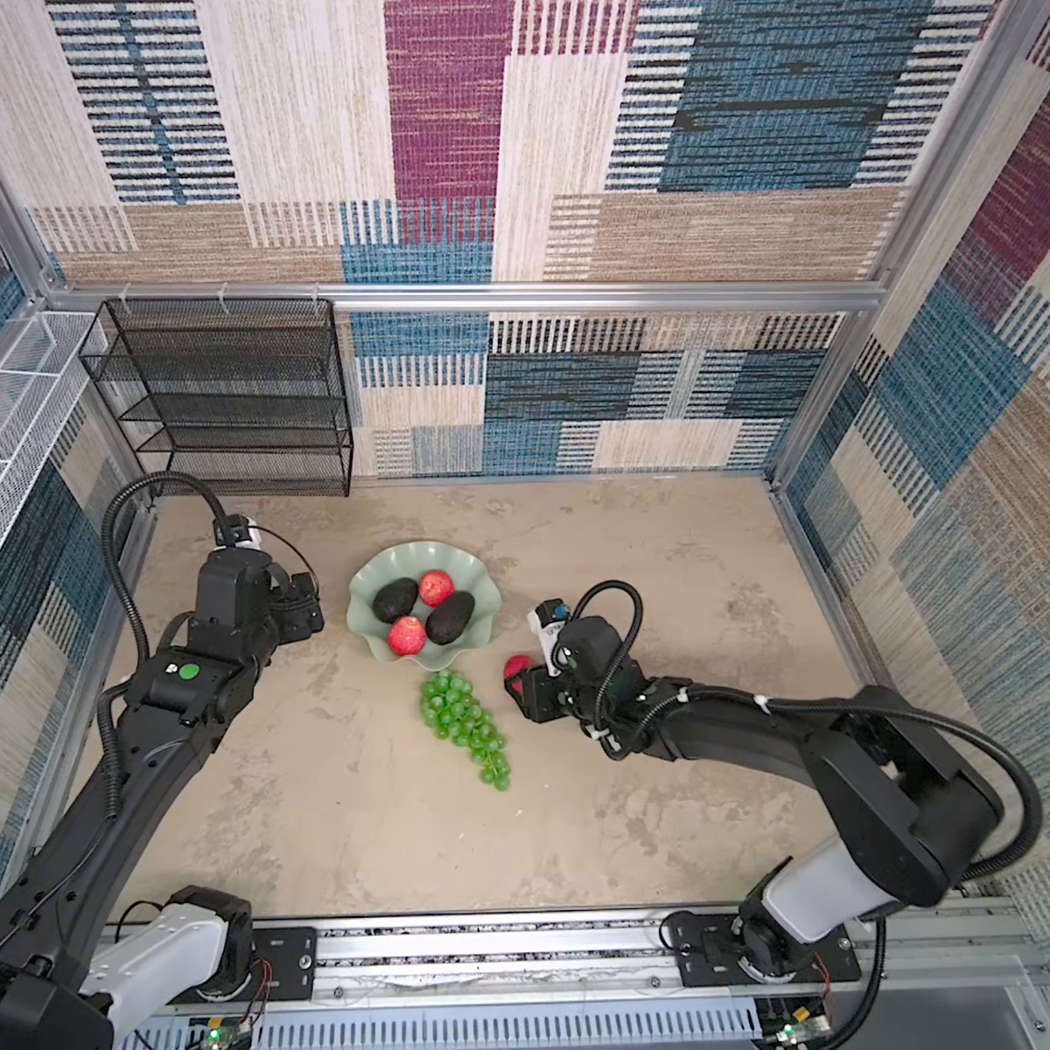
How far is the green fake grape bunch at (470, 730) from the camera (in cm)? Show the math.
True size ~ 17.6 cm
Edge pixels: (429, 677), (510, 784)
Size in pixels = sqrt((510 - 429)**2 + (784 - 677)**2) = 134 px
Focal length ~ 660 px
Depth = focal length * true size / size in pixels = 660 * 17.6 / 134 = 86.7 cm
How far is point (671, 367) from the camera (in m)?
1.11
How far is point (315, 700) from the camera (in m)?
0.96
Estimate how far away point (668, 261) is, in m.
0.95
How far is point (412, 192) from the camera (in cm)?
86.3
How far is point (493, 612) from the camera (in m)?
0.97
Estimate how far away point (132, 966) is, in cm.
51.7
